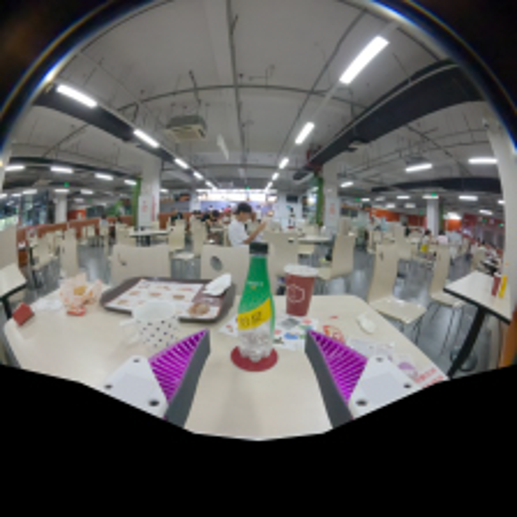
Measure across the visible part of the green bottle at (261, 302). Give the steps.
True size ≈ 5.2 cm
Endpoints: (241, 302), (273, 302)
Size in the image = 273 - 241 = 32 px
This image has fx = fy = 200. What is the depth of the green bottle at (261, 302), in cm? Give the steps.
Distance from the camera = focal length × true size / size in the image = 200 × 5.2 / 32 = 32.5 cm
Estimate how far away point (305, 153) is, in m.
6.348
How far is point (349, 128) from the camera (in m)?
3.466
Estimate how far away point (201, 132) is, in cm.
389.1
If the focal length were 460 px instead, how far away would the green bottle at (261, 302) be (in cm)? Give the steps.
Distance from the camera = focal length × true size / size in the image = 460 × 5.2 / 32 = 74.8 cm
